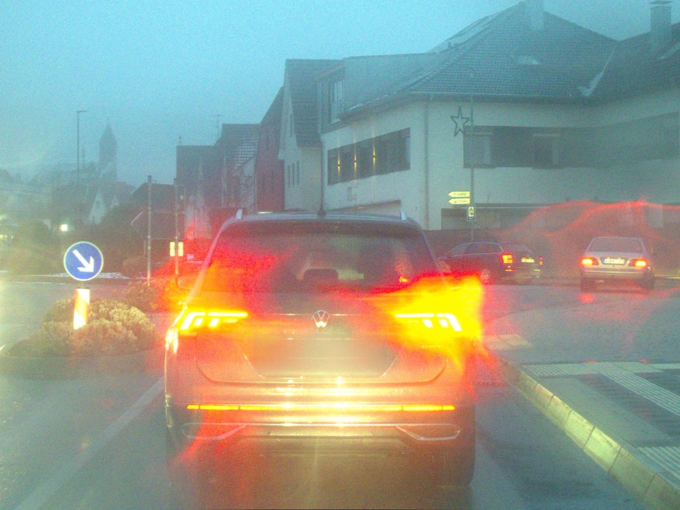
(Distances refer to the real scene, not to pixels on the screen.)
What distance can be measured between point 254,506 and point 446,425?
1104mm

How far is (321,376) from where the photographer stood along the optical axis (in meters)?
7.75

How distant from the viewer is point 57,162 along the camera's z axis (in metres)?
15.5

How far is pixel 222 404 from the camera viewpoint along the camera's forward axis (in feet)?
25.2

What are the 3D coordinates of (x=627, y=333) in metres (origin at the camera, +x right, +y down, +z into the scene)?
(3.89, 1.06, 19.82)

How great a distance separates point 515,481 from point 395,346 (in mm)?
1676

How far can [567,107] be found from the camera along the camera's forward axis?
6120 centimetres

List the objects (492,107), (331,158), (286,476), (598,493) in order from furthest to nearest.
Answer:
1. (331,158)
2. (492,107)
3. (598,493)
4. (286,476)

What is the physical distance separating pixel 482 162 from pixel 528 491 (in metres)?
52.3

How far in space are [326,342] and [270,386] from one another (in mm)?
375

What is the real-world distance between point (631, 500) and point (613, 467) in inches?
35.8

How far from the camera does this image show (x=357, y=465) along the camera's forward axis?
770 cm

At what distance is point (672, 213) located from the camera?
55980 millimetres

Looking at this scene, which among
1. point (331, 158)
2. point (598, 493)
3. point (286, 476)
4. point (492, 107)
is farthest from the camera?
point (331, 158)

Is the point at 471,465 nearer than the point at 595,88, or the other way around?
the point at 471,465

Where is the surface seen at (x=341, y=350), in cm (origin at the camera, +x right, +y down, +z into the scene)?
(1, 51, 776)

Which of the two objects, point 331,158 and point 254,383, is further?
point 331,158

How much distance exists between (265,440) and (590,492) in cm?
216

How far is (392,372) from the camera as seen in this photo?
7739 millimetres

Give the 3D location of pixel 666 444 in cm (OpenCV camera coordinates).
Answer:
(209, 120, 936)

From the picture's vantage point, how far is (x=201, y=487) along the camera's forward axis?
806 cm

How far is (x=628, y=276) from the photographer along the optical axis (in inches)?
1418

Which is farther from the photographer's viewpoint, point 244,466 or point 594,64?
point 594,64
